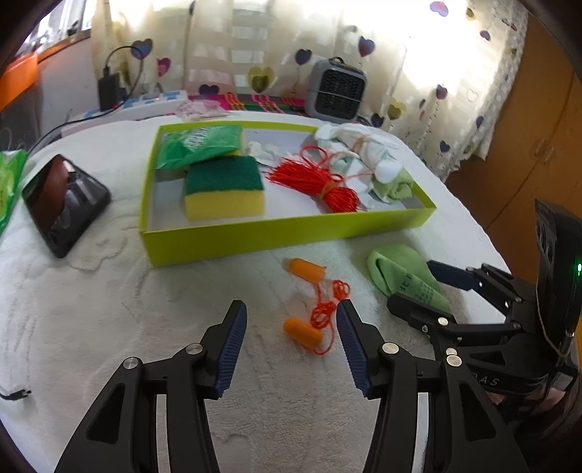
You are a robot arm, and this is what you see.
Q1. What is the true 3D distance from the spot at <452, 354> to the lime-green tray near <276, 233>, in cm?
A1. 12.0 cm

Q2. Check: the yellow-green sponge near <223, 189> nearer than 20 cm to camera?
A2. yes

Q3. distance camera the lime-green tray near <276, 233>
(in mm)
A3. 145 mm

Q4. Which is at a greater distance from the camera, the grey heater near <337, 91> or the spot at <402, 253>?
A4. the grey heater near <337, 91>

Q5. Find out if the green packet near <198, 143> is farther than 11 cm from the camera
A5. yes

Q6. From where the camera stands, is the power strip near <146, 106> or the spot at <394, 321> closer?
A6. the spot at <394, 321>

